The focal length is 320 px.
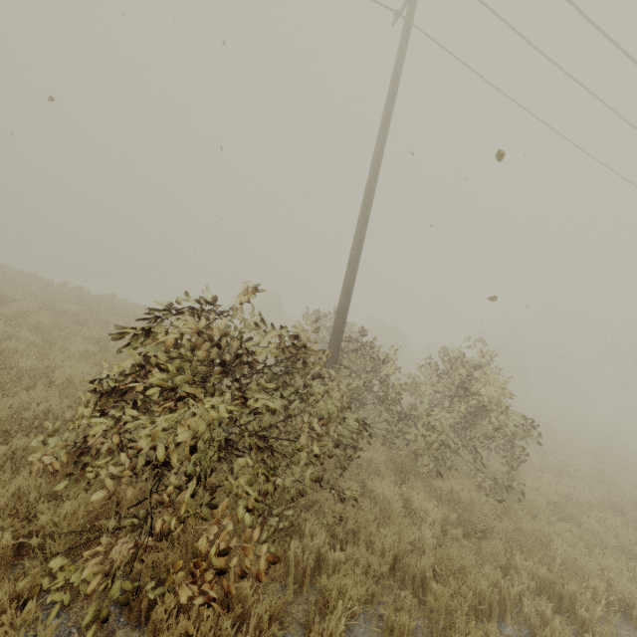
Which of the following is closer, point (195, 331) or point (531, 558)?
point (195, 331)

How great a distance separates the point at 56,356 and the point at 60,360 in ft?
0.46

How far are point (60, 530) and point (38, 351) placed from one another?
5525 mm

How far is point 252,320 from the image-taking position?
4172 millimetres

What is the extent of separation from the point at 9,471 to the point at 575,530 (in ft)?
29.2

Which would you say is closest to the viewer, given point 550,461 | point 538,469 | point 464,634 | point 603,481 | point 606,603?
point 464,634

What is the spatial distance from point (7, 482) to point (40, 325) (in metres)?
6.75

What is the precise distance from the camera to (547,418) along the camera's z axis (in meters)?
17.0

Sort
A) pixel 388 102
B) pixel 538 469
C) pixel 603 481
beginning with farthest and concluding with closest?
pixel 603 481, pixel 538 469, pixel 388 102

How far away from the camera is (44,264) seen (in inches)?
991

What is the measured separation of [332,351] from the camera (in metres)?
6.89

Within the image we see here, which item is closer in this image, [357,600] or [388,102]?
[357,600]

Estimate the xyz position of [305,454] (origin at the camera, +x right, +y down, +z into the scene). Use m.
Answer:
(-0.15, 1.48, 3.46)

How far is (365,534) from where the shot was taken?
410 centimetres

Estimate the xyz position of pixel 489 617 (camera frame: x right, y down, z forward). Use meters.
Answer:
(1.95, 3.41, 3.63)

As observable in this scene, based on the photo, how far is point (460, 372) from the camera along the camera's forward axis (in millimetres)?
6684

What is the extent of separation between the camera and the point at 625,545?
20.0 ft

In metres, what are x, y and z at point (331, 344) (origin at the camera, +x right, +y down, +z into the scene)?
(0.29, 0.57, 6.92)

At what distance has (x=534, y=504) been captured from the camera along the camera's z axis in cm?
615

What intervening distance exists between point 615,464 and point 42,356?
18.6 meters
